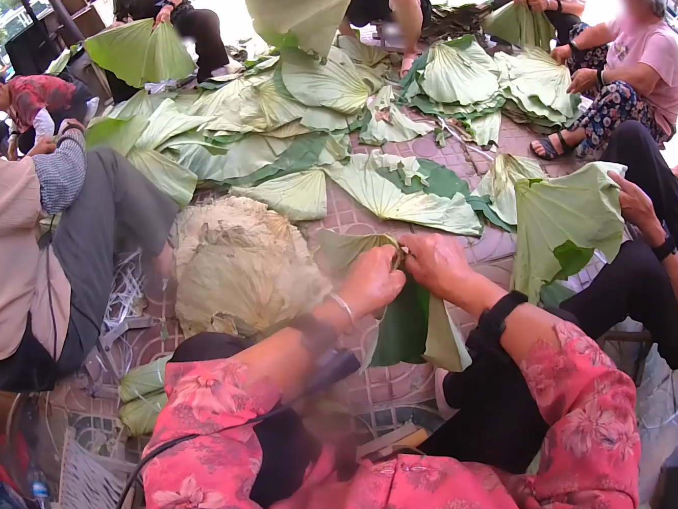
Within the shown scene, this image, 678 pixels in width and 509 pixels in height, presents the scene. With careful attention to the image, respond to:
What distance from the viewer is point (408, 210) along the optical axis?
87.3 centimetres

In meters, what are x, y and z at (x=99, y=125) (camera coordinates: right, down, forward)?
(-0.649, -0.360, 0.625)

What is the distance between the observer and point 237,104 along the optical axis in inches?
38.81

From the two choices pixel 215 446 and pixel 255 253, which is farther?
pixel 255 253

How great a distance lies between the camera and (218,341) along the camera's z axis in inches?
13.51

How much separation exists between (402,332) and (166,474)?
13.87 inches

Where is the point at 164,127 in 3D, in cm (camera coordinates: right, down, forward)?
(-50.6, -38.0, 77.0)

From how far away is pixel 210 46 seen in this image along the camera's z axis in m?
1.127

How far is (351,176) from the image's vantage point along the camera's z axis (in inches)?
37.96

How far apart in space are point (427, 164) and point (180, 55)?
3.675 feet

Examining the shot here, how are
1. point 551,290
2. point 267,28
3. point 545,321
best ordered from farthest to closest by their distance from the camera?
point 267,28 → point 551,290 → point 545,321

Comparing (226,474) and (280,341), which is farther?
(280,341)

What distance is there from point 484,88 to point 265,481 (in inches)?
58.60

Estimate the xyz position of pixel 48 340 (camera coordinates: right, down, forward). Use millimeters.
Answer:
(-530, 167, 378)

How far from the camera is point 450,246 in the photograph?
1.284ft

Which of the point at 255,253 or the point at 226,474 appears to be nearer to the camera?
the point at 226,474

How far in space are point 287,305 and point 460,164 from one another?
0.711 metres

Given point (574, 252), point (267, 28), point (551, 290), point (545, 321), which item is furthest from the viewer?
point (267, 28)

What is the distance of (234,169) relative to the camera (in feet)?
3.186

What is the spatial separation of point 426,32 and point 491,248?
1.143m

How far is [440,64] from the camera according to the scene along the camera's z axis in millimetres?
1011

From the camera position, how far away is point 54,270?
42.1cm

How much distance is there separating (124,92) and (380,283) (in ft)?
5.049
